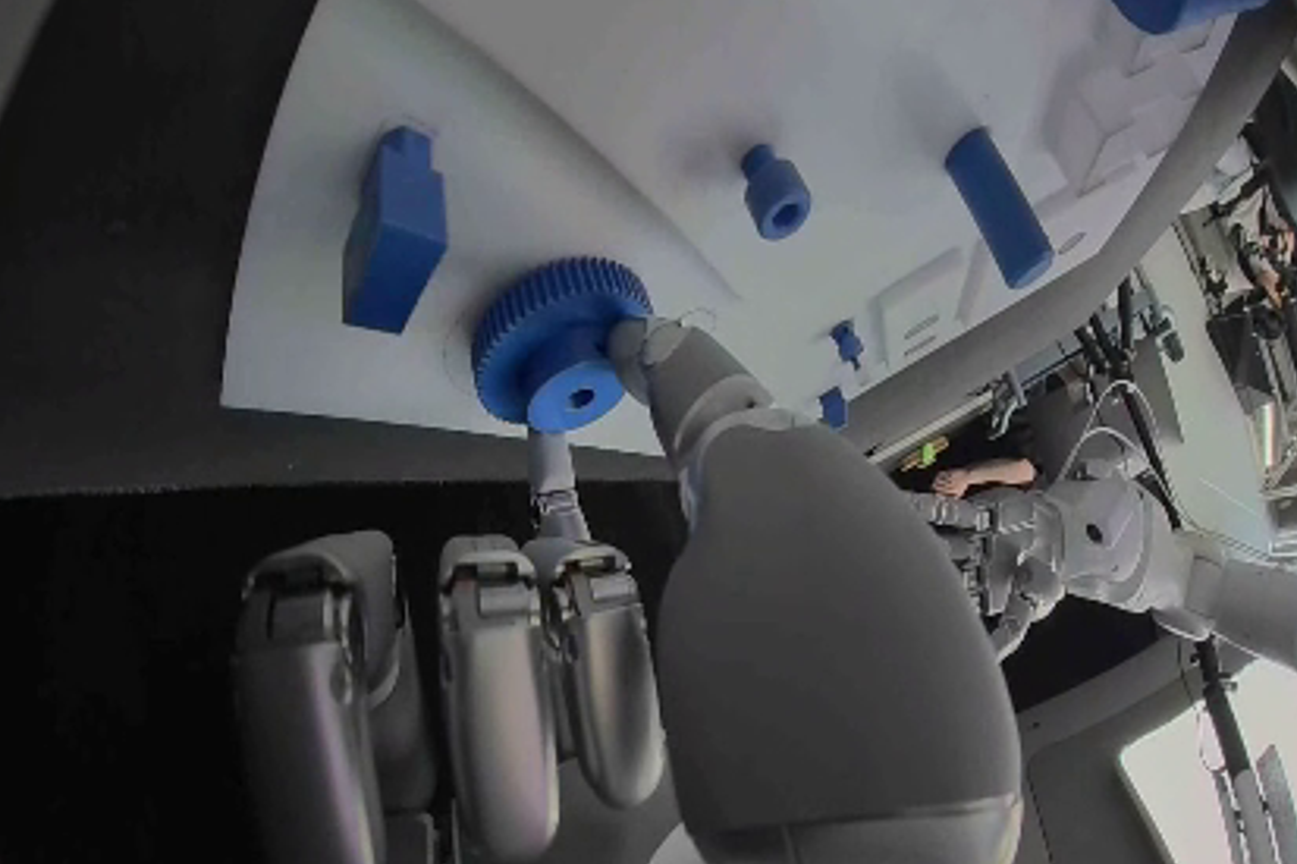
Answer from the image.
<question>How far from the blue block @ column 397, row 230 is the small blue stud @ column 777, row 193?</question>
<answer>Approximately 6.9 cm.</answer>
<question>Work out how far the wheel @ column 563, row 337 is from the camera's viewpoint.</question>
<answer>Depth: 11.9 cm.</answer>
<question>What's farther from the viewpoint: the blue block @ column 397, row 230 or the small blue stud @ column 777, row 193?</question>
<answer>The small blue stud.</answer>
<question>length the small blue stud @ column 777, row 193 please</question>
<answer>Maybe 1.8 cm.</answer>
